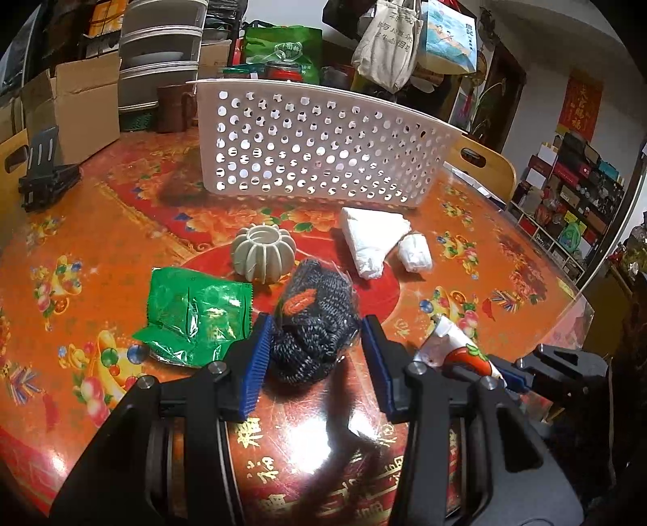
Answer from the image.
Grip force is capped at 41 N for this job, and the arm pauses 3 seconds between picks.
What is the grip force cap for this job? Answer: 41 N
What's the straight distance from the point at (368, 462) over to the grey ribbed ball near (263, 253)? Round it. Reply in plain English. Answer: Around 13 cm, point to point.
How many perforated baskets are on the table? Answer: There is one perforated basket on the table.
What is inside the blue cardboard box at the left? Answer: The cardboard box is brown, not blue; its contents aren't visible.
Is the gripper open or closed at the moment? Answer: The gripper is open, with a gap between its two jaws.
